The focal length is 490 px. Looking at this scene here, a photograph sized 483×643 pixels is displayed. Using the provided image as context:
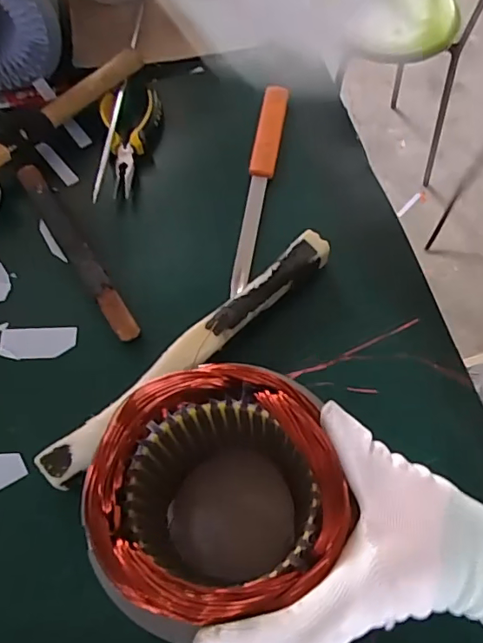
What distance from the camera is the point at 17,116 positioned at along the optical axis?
63.3 cm

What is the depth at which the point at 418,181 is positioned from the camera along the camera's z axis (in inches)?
60.32

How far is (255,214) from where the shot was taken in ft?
1.778

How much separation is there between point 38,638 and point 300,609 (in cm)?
27.6

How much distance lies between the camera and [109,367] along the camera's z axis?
468 mm

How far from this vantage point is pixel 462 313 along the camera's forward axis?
4.371 ft

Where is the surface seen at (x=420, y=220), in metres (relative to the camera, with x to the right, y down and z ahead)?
(0.541, -0.298, 1.504)

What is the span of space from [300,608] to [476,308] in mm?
1286

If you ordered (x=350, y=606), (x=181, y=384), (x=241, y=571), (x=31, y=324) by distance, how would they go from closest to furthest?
(x=350, y=606) → (x=181, y=384) → (x=241, y=571) → (x=31, y=324)

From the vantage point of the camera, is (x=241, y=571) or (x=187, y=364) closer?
(x=241, y=571)

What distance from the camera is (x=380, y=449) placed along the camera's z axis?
258 mm

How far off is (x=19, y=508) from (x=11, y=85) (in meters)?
0.498

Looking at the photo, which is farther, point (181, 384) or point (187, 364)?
point (187, 364)

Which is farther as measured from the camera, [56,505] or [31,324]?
[31,324]

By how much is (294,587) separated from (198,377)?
0.118m

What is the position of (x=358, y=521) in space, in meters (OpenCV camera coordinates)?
(0.063, 0.108, 0.252)

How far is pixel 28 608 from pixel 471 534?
35.2 cm

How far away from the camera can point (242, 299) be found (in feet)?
1.507

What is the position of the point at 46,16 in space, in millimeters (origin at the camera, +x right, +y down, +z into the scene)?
(-205, -320, 586)

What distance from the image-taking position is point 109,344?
47.9cm

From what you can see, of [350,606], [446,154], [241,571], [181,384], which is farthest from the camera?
[446,154]

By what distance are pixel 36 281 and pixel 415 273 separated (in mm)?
385

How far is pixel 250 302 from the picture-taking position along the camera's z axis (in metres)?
0.459
